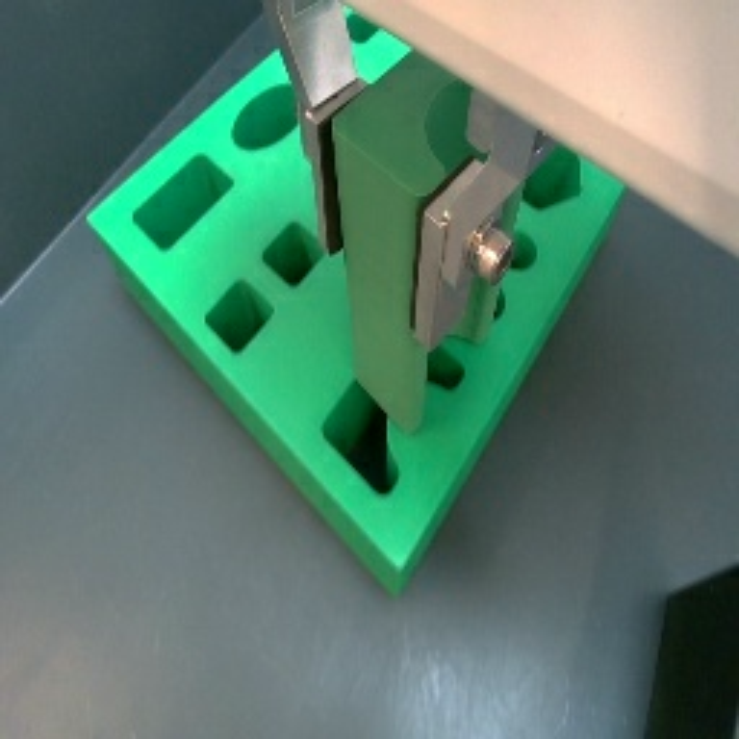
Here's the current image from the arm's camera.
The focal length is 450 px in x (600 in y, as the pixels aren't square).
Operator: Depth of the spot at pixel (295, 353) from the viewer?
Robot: 22 centimeters
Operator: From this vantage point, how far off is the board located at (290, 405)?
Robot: 20 centimeters
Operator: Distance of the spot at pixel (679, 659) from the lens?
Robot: 19 centimeters
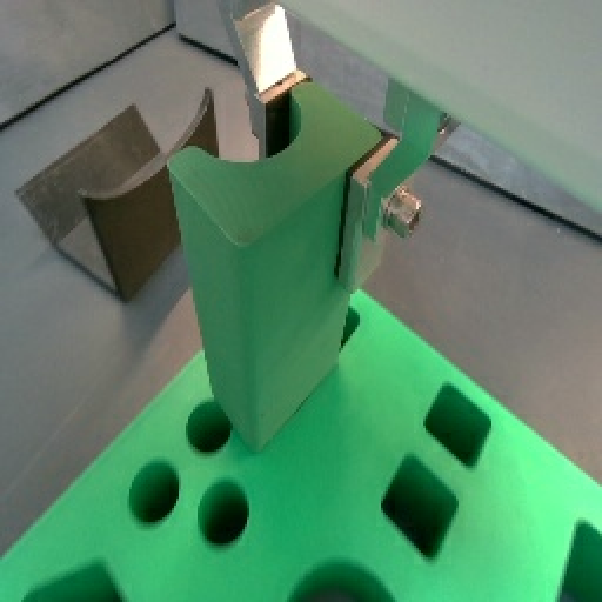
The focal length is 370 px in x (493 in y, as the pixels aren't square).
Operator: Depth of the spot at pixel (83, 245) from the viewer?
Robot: 30 centimeters
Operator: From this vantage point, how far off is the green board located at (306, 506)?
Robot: 16 centimeters
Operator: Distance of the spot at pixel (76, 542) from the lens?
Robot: 15 centimeters
